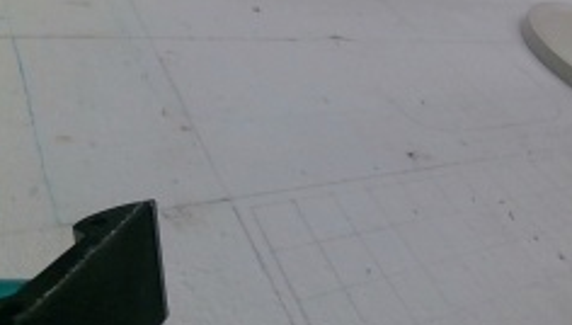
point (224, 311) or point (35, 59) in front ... point (224, 311)
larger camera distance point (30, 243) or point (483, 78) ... point (483, 78)
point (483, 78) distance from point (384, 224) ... 0.190 meters
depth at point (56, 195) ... 0.206 meters
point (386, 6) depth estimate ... 0.430 meters
